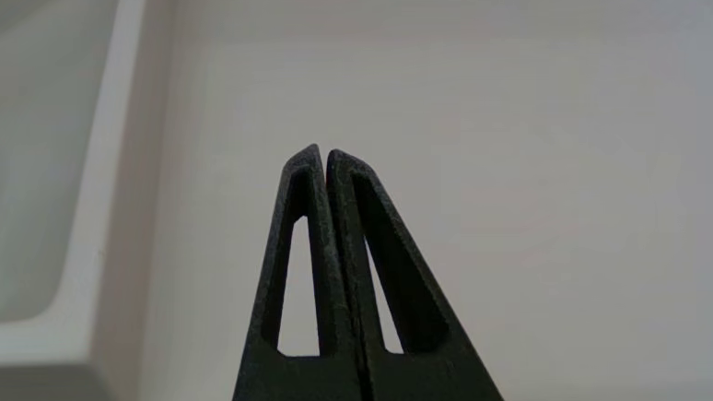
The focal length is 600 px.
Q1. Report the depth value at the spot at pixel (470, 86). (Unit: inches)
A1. That's 14.4 in.

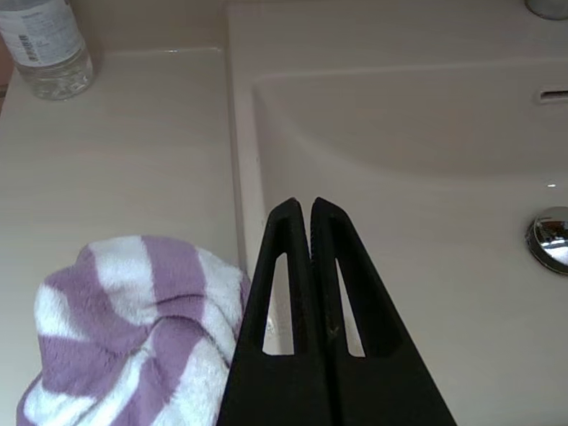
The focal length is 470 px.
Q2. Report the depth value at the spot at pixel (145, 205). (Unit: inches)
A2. That's 15.1 in.

